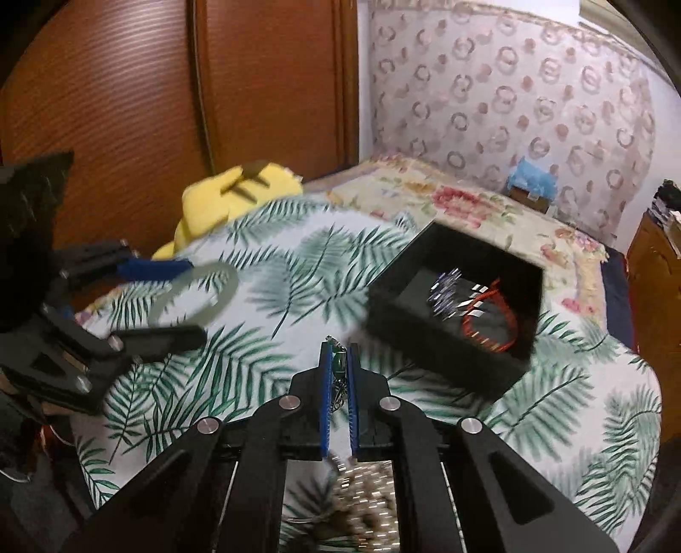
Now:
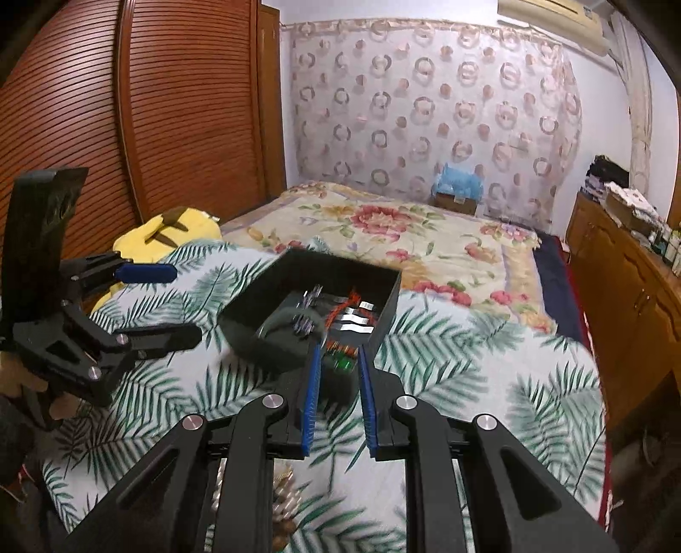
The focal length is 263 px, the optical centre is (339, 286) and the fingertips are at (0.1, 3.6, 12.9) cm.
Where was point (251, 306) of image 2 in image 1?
[394, 278]
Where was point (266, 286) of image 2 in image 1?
[410, 259]
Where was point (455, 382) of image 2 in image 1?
[572, 387]
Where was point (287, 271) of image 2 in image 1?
[430, 247]
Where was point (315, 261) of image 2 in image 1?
[458, 241]
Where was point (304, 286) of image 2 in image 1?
[439, 266]
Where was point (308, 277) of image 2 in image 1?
[445, 258]
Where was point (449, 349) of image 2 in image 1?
[567, 354]
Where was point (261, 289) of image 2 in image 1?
[406, 262]
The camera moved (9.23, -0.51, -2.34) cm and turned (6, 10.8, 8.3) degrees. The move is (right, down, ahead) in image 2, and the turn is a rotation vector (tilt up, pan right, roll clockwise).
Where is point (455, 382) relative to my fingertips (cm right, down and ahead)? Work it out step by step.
Match in image 1: (572, 387)
Lens distortion: too large to triangulate
Depth by eye ≈ 21.1 cm
Right of the camera ≈ 10.5 cm
Down from the camera ≈ 8.7 cm
From the fingertips = (right, down, depth) - fingertips = (10.5, 8.7, 21.1) - (0.1, 3.6, 12.9) = (10.4, 5.1, 8.2) cm
Would the fingertips close on that exact spot? no
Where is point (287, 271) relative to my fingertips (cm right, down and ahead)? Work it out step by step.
Match in image 1: (430, 247)
Lens distortion: small
Corrected for the turn = (430, 247) rotated by (-6, -10.8, -8.3) degrees = (373, 267)
Disparity in x = 373 - 287 = 86 px
Pixels from centre = 373 - 339 = 34 px
Depth = (focal length * move right - pixels from centre * move ahead) / disparity = (263 * 9.23 - 34 * (-2.34)) / 86 = (2427.49 - (-79.56)) / 86 = 2507.05 / 86 = 29.2 cm
Right of the camera = (x - centre x) * depth / focal length = (287 - 339) * 29.2 / 263 = -5.8 cm
Down from the camera = (y - centre y) * depth / focal length = (271 - 286) * 29.2 / 263 = -1.7 cm
From the fingertips = (right, down, depth) - fingertips = (-5.8, -1.7, 29.2) - (0.1, 3.6, 12.9) = (-5.9, -5.3, 16.3) cm
Would the fingertips close on that exact spot? no
